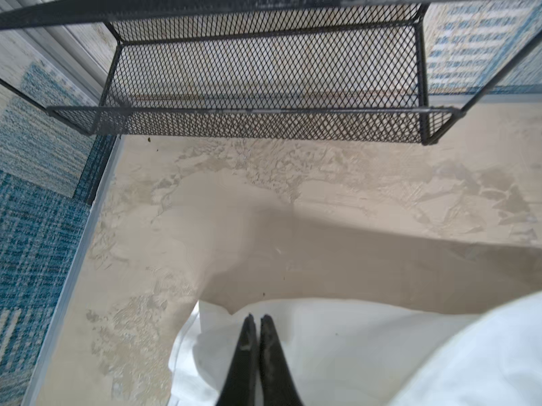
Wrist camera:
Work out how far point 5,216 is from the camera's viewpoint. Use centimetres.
24.4
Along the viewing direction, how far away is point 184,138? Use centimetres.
30.9
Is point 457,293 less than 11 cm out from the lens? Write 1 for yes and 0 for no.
0
